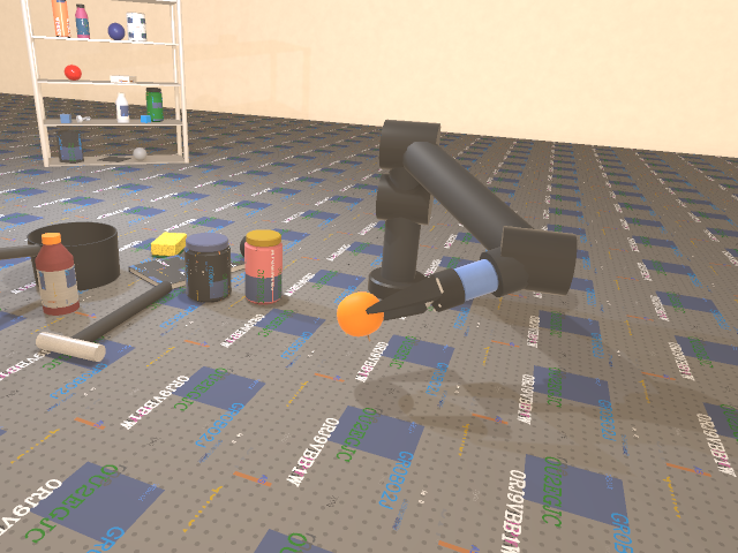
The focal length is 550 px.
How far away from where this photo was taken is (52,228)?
3.664ft

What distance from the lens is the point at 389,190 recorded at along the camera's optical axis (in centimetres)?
105.2

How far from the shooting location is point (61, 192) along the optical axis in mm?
1734

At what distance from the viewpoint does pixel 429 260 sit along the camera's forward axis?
1361 millimetres

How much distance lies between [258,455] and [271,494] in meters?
0.067

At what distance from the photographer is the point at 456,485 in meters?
0.639

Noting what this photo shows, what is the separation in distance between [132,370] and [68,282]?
260 mm

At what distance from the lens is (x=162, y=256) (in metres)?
1.242

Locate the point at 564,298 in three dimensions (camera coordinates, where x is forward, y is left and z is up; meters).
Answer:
(1.196, -0.412, -0.048)

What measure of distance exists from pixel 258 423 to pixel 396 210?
1.686 feet

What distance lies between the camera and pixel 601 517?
61.5 cm

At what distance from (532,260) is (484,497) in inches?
13.34

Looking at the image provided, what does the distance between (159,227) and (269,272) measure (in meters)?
0.597

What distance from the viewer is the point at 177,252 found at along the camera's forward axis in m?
1.250

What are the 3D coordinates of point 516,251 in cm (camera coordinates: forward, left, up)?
(80.6, -21.0, 3.6)

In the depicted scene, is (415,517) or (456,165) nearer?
(415,517)

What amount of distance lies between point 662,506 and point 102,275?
1.000 m

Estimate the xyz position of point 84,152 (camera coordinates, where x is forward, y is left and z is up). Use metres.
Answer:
(2.433, 1.317, 0.575)

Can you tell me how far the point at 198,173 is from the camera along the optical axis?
2158 mm
